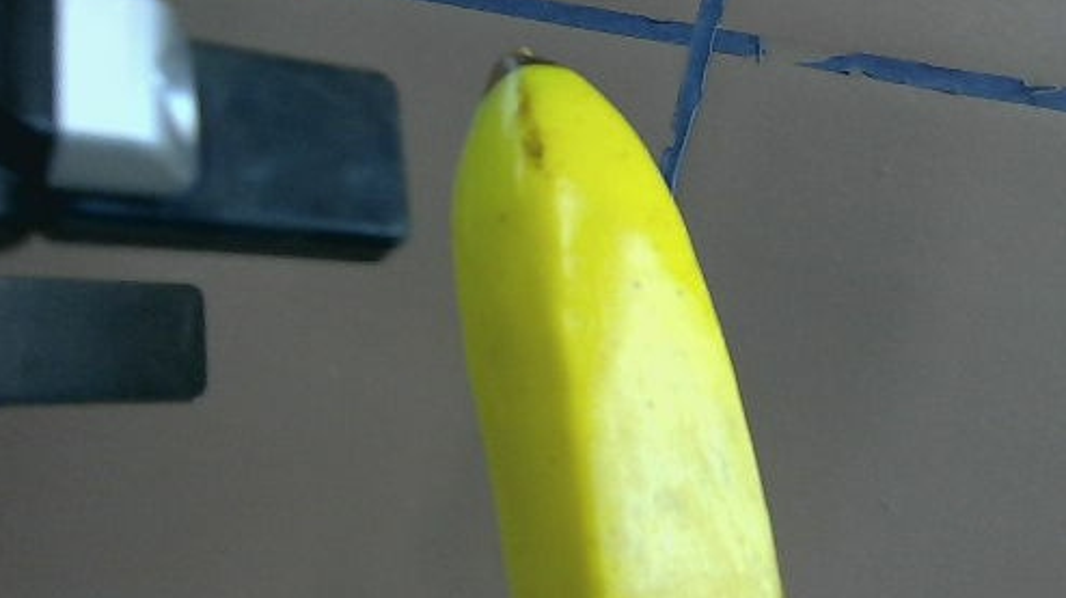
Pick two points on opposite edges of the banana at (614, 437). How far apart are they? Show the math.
True size ≈ 3.4 cm
Endpoints: (489, 458), (742, 417)
Apparent size = √((742 - 489)² + (458 - 417)²) = 256 px
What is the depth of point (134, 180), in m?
0.139
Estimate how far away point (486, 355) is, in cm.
13.6
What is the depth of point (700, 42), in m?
0.407
